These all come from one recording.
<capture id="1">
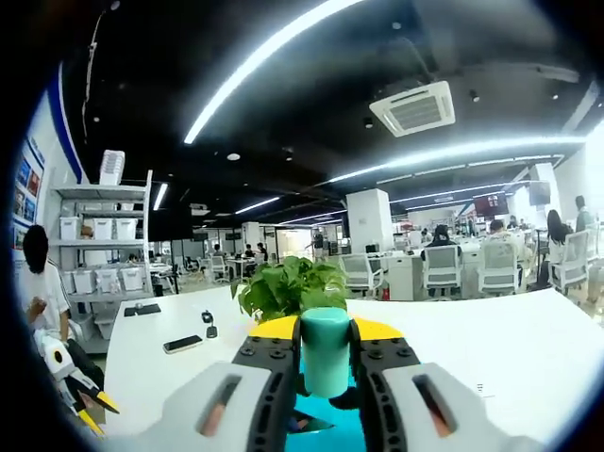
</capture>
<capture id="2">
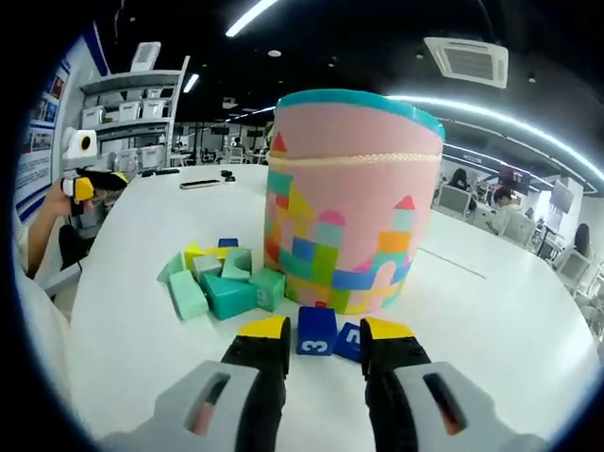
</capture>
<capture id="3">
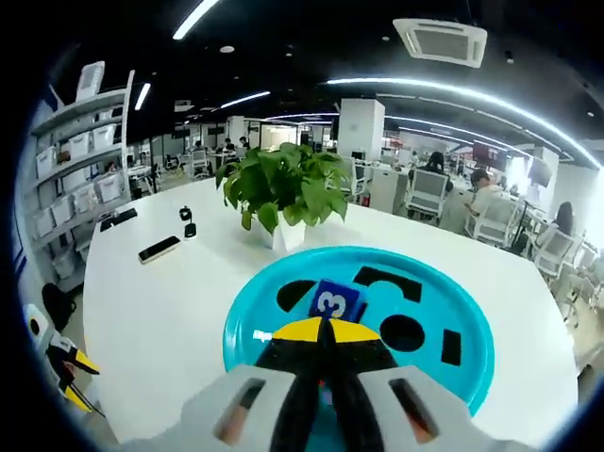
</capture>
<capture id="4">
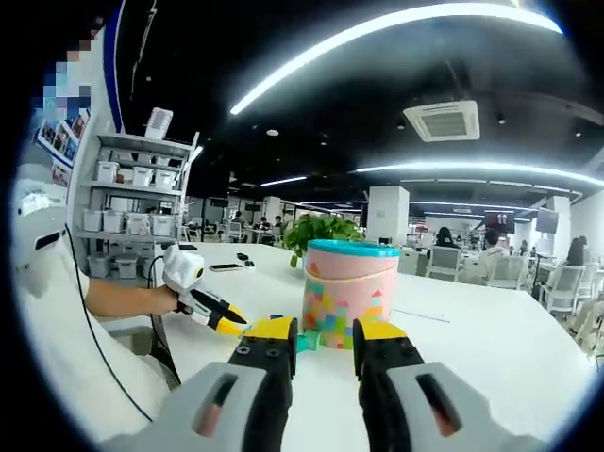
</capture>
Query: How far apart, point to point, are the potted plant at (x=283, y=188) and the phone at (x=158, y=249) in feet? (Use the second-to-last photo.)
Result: Roughly 1.5 ft in a straight line.
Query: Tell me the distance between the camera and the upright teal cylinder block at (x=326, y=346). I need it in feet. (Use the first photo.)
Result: It's roughly 0.3 ft from the lens.
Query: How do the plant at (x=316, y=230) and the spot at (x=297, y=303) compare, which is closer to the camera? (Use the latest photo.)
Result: It's the spot at (x=297, y=303).
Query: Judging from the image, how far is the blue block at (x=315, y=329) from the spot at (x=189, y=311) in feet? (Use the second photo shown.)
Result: I'd say 0.4 ft.
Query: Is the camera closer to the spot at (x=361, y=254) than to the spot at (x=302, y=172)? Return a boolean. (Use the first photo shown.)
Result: True
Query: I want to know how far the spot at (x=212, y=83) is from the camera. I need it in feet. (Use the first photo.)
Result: 4.7 ft, roughly.
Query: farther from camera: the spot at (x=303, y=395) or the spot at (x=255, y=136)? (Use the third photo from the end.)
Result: the spot at (x=255, y=136)
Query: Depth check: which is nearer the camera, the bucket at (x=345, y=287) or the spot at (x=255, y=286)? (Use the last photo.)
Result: The bucket at (x=345, y=287) sits closer.
